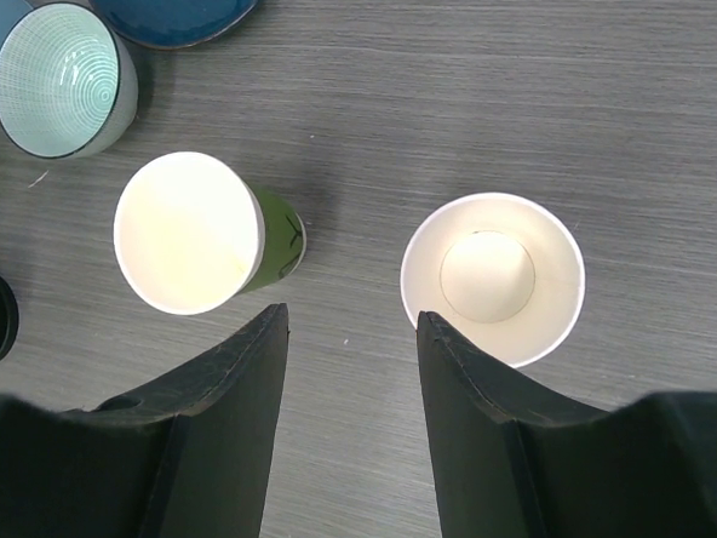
Ranking the spot at pixel x=4, y=98 and the spot at pixel x=596, y=296 by distance from the camera, which comes out farther?
Comparing the spot at pixel x=4, y=98 with the spot at pixel x=596, y=296, the object at greater depth is the spot at pixel x=4, y=98.

Measure the spot at pixel x=74, y=373 to the spot at pixel x=647, y=45, straight line. Round it.
A straight line from the spot at pixel x=74, y=373 to the spot at pixel x=647, y=45 would be 50 cm long.

How far off is the spot at pixel x=596, y=296 from the spot at pixel x=4, y=98? Round it.
Between the spot at pixel x=4, y=98 and the spot at pixel x=596, y=296, the distance is 45 cm.

Please estimate how far the spot at pixel x=84, y=290 lies from the spot at pixel x=426, y=482. Round it.
The estimated distance from the spot at pixel x=426, y=482 to the spot at pixel x=84, y=290 is 32 cm.

Please tell me whether the spot at pixel x=84, y=290 or the spot at pixel x=647, y=45 is farther from the camera.
For the spot at pixel x=84, y=290 versus the spot at pixel x=647, y=45, the deeper object is the spot at pixel x=84, y=290.

depth from camera for the spot at pixel x=74, y=373
Round it.
In camera coordinates, the spot at pixel x=74, y=373 has a depth of 41 cm.

The spot at pixel x=5, y=320 and the spot at pixel x=426, y=482: which one is nearer to the camera?
Comparing the spot at pixel x=5, y=320 with the spot at pixel x=426, y=482, the nearer to the camera is the spot at pixel x=426, y=482.

